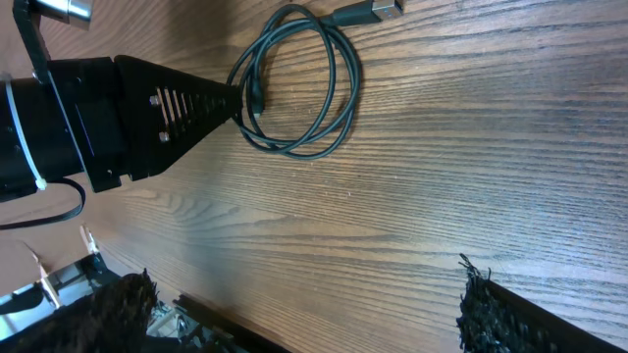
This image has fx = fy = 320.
point (437, 145) depth from viewpoint (centimetres) ... 19
point (605, 301) depth from viewpoint (centimetres) ... 17
point (604, 279) depth from viewpoint (centimetres) ... 17
point (473, 236) depth from viewpoint (centimetres) ... 20
point (351, 16) depth from viewpoint (centimetres) ... 18
